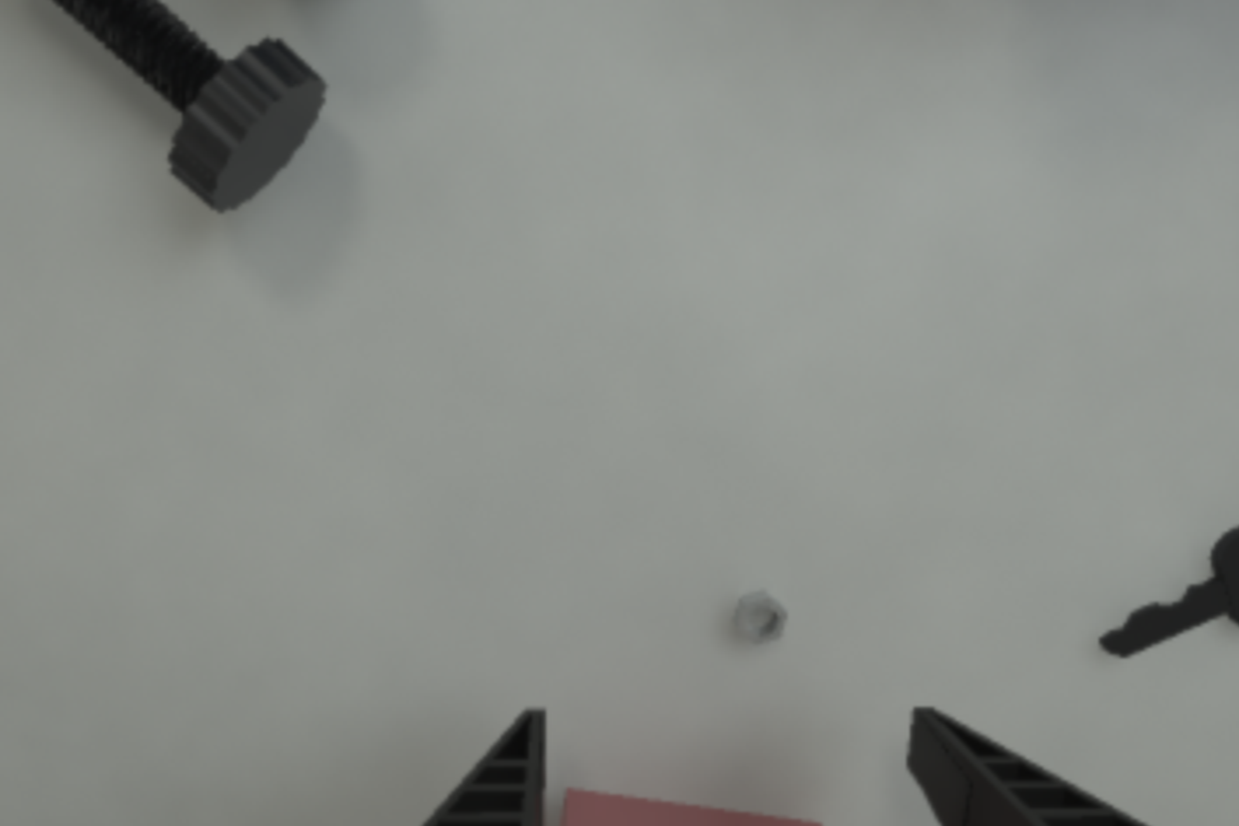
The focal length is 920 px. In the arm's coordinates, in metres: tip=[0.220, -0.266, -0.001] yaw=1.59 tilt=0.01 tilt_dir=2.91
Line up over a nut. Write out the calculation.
Nut: at (768, 628)
Where the gripper would land: (706, 675)
Gap right in the image ~ 0.012 m
Gap up in the image ~ 0.012 m
Image right, in the arm's axes = (cos(yaw), sin(yaw)) = (cos(1.59), sin(1.59)) = (-0.019, 1.000)
Image up, in the arm's axes = (-sin(yaw), cos(yaw)) = (-1.000, -0.019)
Move = gap right * image right + gap up * image up = 0.012 * (-0.019, 1.000) + 0.012 * (-1.000, -0.019) = (-0.012, 0.012) m
Target = tip + move = (0.220, -0.266) + (-0.012, 0.012) = (0.208, -0.254) m
Distance to move = sqrt((-0.012)**2 + 0.012**2) = 0.017 m
Already lined up (within 0.02 m)? 0.017 < 0.02, so yes
